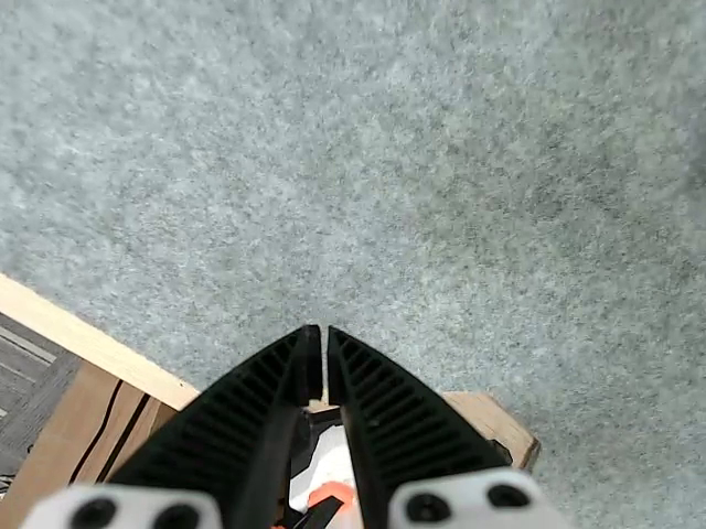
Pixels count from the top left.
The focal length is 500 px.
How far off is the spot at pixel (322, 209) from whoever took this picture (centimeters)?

18.4 cm from the camera.

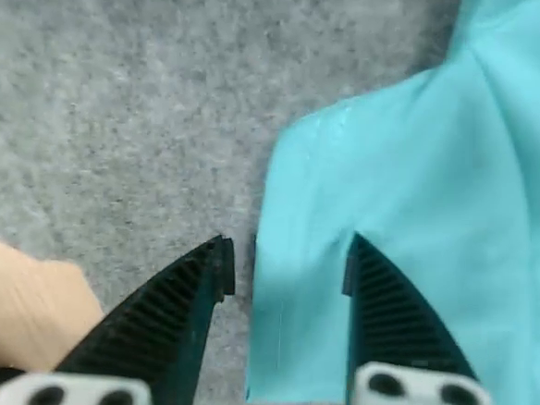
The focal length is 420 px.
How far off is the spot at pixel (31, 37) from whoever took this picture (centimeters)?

10.9 cm from the camera.

